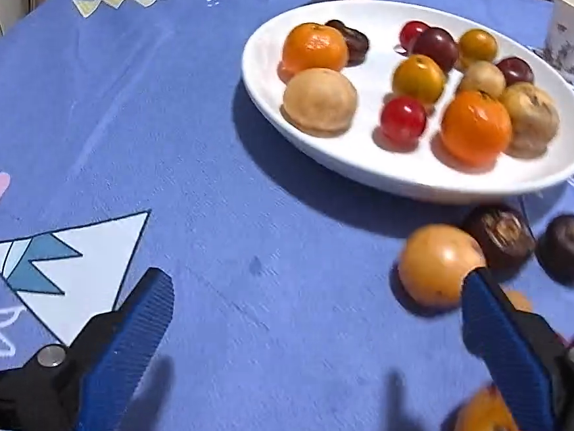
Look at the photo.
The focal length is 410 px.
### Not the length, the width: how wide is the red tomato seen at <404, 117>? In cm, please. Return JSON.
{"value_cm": 2.8}

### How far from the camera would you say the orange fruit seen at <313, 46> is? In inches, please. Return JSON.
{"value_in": 10.6}

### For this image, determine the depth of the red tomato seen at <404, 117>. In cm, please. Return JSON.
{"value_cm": 23.5}

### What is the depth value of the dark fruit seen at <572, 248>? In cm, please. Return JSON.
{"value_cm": 18.1}

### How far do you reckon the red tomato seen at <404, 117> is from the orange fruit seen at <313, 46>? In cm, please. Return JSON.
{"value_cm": 8.4}

